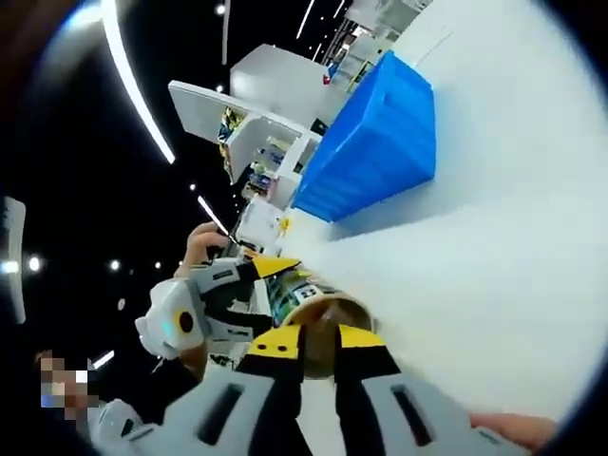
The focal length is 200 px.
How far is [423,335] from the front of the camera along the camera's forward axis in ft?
0.292

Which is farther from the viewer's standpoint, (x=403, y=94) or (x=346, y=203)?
(x=346, y=203)

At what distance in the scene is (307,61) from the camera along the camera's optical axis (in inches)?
101.94

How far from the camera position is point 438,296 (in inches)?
3.68

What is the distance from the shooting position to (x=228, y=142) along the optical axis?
104.3 cm

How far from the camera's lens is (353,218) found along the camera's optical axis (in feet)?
0.839

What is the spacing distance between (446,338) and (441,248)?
0.056 meters

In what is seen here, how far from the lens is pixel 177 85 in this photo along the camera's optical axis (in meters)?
0.946

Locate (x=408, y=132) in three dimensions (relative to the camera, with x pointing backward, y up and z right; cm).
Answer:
(-12.9, 7.4, 7.3)

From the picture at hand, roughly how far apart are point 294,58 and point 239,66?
977mm

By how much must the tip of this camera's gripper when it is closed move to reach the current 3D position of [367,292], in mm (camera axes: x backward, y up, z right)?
(-34, 1, 34)

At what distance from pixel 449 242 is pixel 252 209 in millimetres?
1183

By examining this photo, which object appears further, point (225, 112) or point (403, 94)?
point (225, 112)

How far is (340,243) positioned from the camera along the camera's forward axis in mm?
262

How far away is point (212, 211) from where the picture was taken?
18.144 feet

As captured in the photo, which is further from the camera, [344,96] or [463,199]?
[344,96]

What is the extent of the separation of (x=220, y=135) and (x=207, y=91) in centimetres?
39.9

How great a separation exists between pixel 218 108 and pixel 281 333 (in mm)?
1570

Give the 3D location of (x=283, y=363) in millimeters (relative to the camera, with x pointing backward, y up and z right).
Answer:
(-68, -55, -12)

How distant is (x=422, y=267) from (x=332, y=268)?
14.7 cm

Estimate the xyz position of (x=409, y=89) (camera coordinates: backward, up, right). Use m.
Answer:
(-0.144, 0.136, 0.094)

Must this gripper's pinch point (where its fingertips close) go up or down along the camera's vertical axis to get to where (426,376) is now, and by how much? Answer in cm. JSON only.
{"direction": "down", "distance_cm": 2.2}

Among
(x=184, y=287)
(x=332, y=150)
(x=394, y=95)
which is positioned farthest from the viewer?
(x=332, y=150)

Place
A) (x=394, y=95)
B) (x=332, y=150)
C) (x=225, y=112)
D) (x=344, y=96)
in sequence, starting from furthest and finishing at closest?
(x=344, y=96) → (x=225, y=112) → (x=332, y=150) → (x=394, y=95)

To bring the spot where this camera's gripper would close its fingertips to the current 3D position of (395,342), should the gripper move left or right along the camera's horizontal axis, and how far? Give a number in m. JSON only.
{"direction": "right", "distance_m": 0.040}

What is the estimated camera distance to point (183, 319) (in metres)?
0.155

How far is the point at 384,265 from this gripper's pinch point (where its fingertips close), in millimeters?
61
